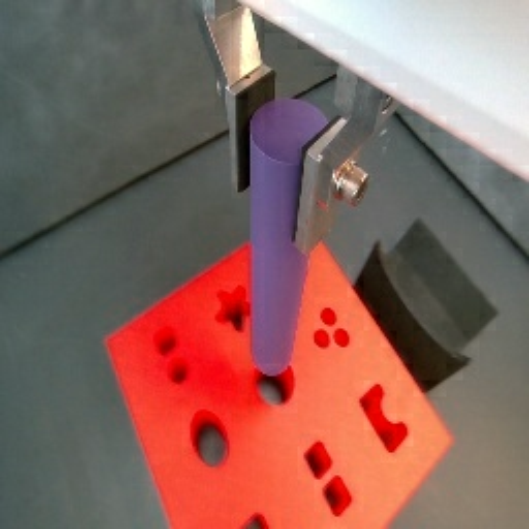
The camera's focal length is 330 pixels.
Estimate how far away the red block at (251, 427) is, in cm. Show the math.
Real size ~ 22.7 cm
Opposite edges: (159, 488), (385, 339)
Size in the image = sqrt((385 - 159)**2 + (488 - 339)**2) = 271 px
Distance from the camera = focal length * real size / size in the image = 330 * 22.7 / 271 = 27.6 cm
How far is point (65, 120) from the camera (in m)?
0.37
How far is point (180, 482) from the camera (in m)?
0.26
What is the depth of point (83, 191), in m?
0.40
